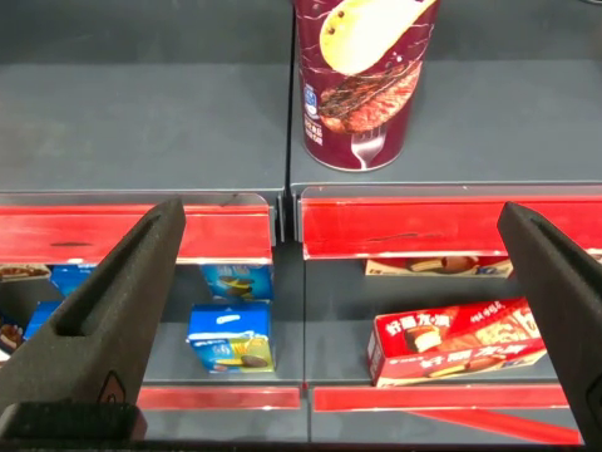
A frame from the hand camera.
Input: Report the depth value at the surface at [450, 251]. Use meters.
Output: Close to 0.262 meters.
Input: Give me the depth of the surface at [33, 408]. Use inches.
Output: 2.4 inches from the camera.
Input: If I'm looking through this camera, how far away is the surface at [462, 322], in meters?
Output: Depth: 0.517 meters.
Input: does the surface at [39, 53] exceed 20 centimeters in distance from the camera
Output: yes
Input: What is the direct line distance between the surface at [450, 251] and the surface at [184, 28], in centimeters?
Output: Best guess: 30.3 centimeters.
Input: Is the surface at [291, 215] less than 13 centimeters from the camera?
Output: no
